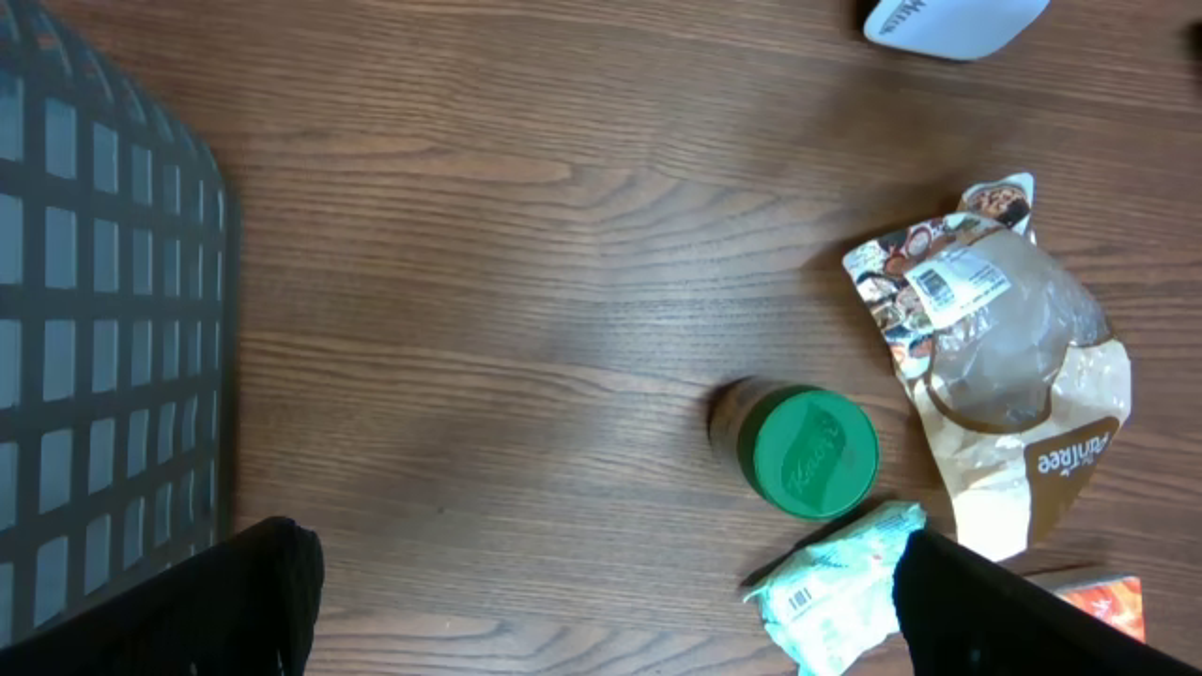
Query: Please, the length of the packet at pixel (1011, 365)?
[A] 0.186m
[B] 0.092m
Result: A
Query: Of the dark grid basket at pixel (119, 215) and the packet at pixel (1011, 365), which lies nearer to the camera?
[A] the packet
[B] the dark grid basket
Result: B
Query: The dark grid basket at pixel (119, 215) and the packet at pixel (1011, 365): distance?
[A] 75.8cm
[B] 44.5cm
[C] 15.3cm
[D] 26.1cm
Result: B
